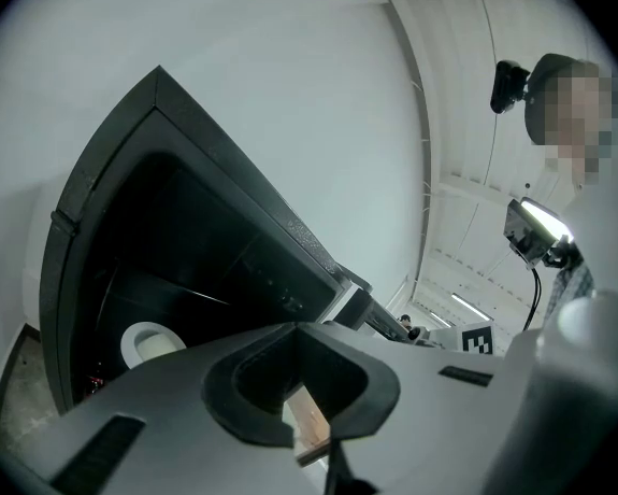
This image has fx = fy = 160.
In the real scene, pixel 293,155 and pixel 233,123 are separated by 11 inches, point to point.
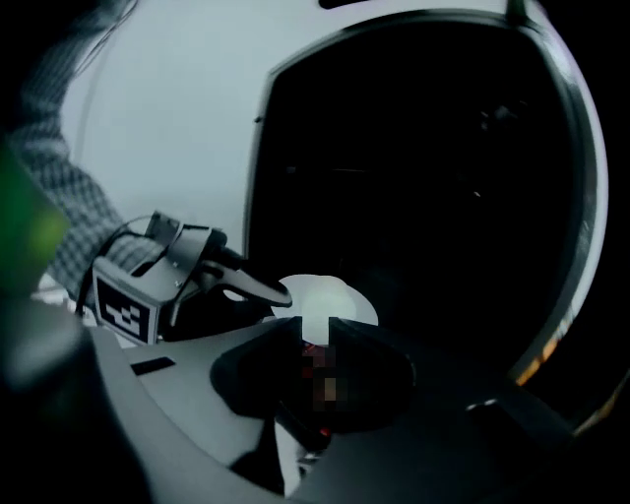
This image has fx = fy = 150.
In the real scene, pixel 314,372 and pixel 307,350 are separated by 3 inches, point to point.
